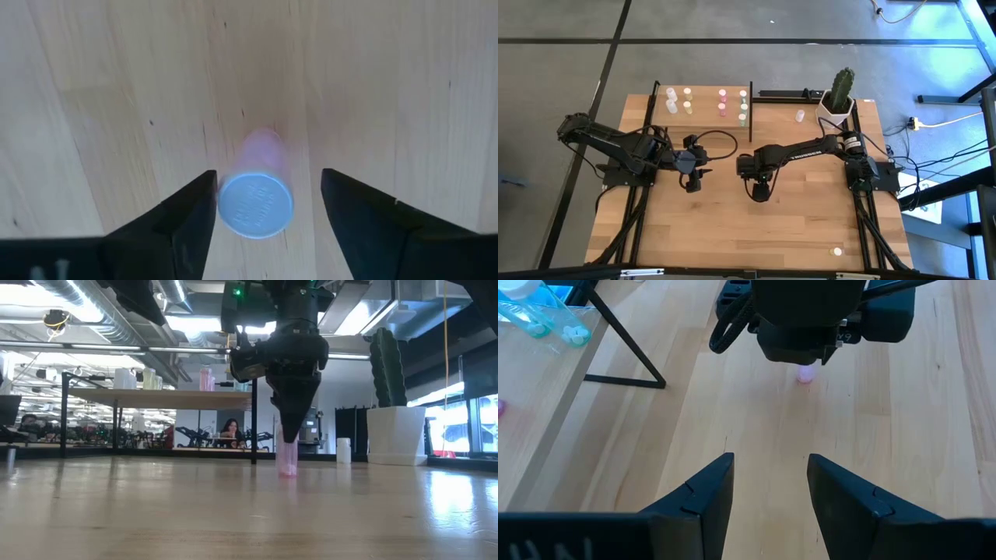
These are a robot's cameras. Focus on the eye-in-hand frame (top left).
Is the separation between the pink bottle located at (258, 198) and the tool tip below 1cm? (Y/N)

N

